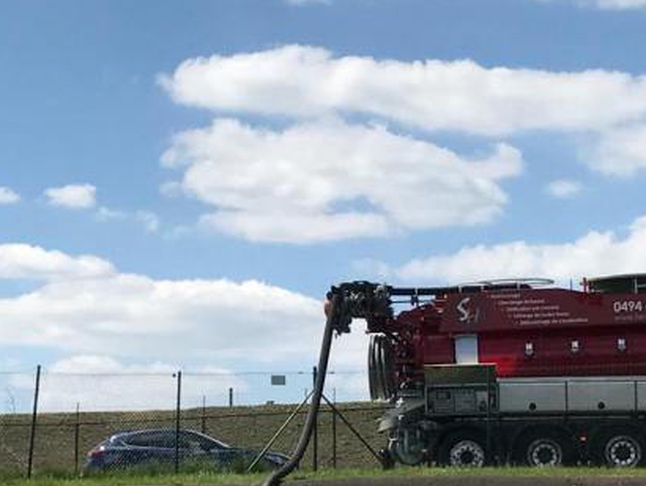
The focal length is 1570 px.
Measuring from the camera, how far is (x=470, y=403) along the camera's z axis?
30.6 meters

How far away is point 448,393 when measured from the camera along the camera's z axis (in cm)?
3067

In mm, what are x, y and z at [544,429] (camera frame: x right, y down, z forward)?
(4291, 3622, 30365)

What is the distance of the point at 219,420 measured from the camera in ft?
146

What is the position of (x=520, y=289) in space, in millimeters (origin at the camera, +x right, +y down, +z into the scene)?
(3992, 944, 31742)

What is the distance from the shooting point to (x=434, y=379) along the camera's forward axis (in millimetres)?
30740

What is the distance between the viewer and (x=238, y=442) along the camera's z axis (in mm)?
44182

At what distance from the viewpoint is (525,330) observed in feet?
103

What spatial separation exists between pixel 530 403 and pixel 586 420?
1.13 meters

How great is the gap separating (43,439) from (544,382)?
19418 mm

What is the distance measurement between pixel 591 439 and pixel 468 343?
10.6 ft

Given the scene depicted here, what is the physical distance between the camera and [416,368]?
31618 millimetres

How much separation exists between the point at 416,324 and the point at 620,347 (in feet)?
13.4

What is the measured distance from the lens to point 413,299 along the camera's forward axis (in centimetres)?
3213

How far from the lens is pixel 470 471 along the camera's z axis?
24.6m

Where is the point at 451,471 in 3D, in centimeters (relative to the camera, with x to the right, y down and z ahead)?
(204, 362, 2488)
